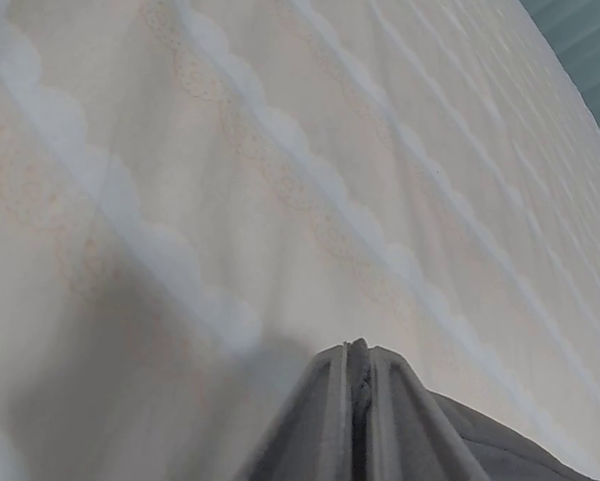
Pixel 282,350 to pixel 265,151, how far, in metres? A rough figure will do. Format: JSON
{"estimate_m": 0.08}
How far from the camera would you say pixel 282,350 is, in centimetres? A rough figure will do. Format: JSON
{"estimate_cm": 13}
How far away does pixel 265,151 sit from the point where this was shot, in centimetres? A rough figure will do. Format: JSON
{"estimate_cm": 15}
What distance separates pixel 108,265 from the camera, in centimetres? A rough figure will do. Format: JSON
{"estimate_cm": 11}
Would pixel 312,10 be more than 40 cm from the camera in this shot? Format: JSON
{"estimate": false}
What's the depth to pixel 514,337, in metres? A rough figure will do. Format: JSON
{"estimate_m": 0.22}
